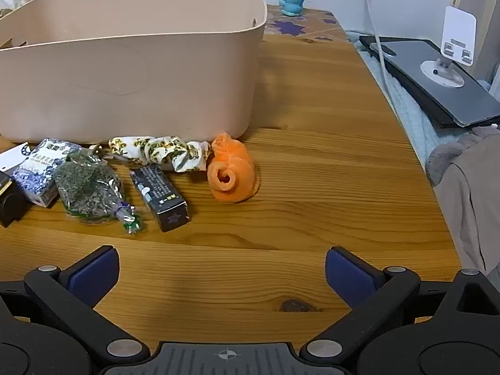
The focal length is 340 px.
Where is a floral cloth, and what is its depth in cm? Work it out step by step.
Location: (177, 154)
Edge pixels: (107, 142), (206, 159)
Span in pixels = √((206 - 107)² + (159 - 142)²) = 100 px
Actual span ≈ 8.1 cm
Distance = focal length · actual span / span in pixels = 340 · 8.1 / 100 = 27.5 cm
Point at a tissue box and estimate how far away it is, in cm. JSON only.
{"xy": [33, 175], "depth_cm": 25.4}
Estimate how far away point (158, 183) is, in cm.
25.1
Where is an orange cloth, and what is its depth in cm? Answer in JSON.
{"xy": [232, 173], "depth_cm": 25.3}
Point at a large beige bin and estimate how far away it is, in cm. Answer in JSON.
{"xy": [159, 56], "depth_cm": 23.6}
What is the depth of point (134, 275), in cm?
21.8
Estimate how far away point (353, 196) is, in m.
0.278
